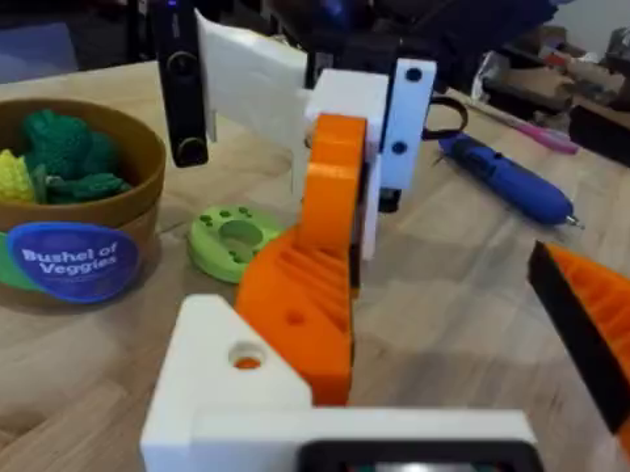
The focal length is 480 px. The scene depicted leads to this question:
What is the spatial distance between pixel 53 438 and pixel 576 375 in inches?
15.47

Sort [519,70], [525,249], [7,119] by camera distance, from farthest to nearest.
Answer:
1. [519,70]
2. [525,249]
3. [7,119]

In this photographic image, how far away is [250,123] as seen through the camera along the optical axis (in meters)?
0.325

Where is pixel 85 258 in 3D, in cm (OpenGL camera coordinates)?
(-14.0, -1.4, -29.1)

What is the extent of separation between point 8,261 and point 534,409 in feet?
1.233

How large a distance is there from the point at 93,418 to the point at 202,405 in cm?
22.5

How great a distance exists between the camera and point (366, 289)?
426mm

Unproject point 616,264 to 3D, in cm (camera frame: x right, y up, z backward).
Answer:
(36.0, -3.4, -57.6)

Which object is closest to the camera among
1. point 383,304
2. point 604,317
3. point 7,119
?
point 604,317

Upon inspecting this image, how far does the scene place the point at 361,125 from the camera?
0.170m

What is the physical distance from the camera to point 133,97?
23.73 inches

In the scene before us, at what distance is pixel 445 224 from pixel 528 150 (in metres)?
0.365

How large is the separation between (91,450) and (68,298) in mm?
99

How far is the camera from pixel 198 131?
1.161 ft

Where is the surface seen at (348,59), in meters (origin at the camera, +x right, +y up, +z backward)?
(0.017, 0.090, -0.245)

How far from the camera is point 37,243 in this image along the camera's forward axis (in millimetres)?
268

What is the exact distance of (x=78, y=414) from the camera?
0.271 meters

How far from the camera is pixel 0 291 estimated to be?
1.061ft

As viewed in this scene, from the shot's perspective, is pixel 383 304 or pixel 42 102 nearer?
pixel 42 102

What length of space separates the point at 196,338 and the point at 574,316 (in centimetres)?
11.3

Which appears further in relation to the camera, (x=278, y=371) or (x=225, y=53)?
(x=225, y=53)

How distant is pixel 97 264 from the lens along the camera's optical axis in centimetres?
29.9

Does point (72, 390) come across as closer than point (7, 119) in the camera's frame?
Yes
